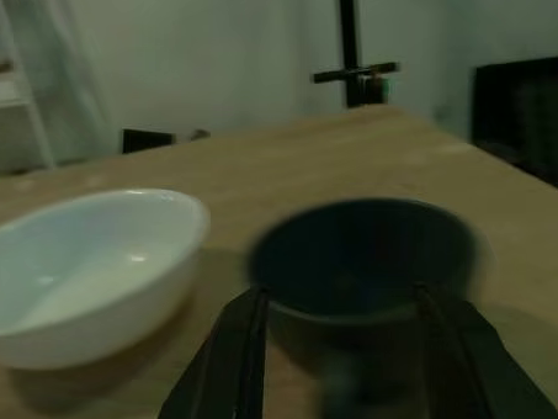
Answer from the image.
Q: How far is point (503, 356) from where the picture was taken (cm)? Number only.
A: 7.6
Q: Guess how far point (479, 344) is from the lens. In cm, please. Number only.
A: 7.8
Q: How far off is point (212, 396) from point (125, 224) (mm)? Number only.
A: 267
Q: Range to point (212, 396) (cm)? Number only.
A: 7.1
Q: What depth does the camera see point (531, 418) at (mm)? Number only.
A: 66
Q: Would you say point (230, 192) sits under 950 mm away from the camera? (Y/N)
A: Y
